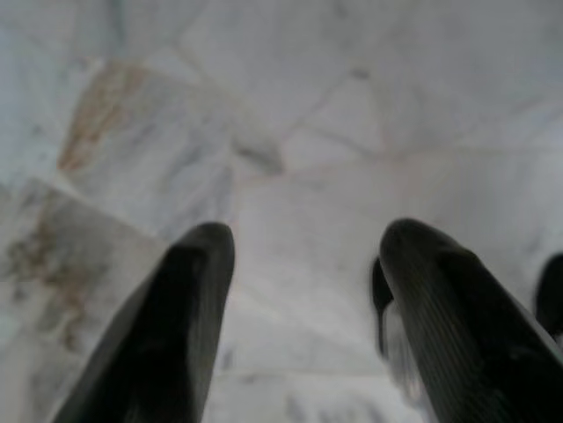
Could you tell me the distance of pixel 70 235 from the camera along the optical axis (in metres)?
0.831

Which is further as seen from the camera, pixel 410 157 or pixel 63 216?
pixel 63 216

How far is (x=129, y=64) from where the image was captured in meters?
0.810

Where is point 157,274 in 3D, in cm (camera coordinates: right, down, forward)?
(-2.4, 1.2, 6.8)

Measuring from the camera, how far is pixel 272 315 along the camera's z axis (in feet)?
2.327

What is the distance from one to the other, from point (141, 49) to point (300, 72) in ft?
1.229

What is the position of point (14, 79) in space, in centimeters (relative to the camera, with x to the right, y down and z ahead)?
(-64.7, -31.7, 85.4)

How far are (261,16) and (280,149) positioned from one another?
32.0cm

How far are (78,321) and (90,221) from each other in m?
0.235

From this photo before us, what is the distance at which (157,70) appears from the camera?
0.801m

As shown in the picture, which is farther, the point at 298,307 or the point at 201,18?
the point at 201,18

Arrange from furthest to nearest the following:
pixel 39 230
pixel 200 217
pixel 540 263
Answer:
pixel 39 230 → pixel 200 217 → pixel 540 263

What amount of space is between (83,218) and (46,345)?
1.040 feet

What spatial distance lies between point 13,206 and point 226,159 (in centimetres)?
55.5

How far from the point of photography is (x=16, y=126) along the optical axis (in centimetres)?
85.2

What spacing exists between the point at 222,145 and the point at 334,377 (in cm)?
51.0

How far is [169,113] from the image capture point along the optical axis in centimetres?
78.6

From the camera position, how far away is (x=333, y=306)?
0.685m

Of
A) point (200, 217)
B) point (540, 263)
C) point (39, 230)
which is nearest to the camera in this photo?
point (540, 263)

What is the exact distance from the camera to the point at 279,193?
27.57 inches

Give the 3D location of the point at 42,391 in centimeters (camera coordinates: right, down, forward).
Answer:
(-57.5, 42.7, 85.0)

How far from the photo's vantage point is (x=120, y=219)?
2.639 ft

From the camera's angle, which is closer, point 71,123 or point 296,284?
point 296,284
